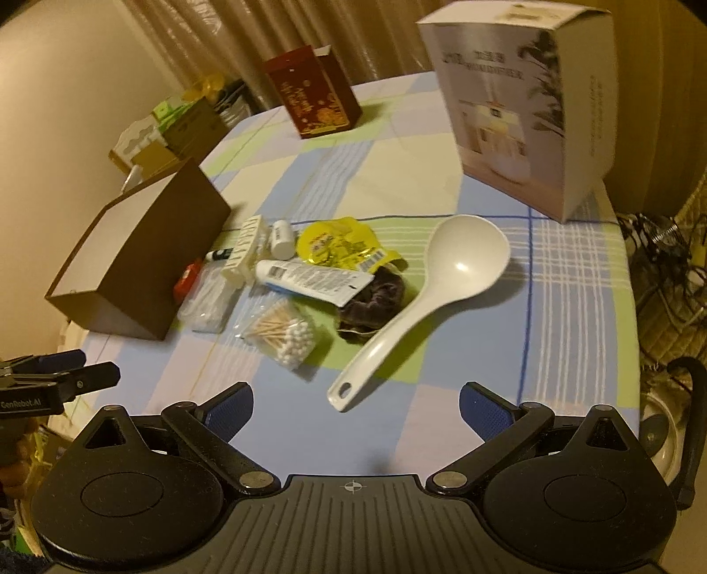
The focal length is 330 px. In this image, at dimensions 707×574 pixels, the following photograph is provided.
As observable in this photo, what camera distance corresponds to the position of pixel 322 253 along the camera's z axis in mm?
317

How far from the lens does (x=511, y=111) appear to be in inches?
7.84

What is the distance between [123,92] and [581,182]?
7.265ft

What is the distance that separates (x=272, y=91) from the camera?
4.834 feet

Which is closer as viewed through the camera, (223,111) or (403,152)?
(403,152)

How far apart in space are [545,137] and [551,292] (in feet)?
0.39

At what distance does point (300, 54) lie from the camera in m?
0.38

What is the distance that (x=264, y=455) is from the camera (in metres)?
0.24

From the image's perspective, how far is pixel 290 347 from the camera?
0.831 feet

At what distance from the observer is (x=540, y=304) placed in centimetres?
21.8

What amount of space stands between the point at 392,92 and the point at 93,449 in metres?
0.65

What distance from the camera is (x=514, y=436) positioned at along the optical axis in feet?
0.23

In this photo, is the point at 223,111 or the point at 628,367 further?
the point at 223,111

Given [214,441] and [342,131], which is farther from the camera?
[342,131]

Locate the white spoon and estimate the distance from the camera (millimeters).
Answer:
[423, 300], 242 millimeters

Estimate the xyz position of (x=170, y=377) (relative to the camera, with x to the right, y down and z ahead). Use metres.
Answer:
(-0.206, 0.080, 0.328)

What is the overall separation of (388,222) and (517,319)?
0.17 metres

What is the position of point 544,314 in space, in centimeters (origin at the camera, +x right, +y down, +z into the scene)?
(14.1, 0.6, 21.2)
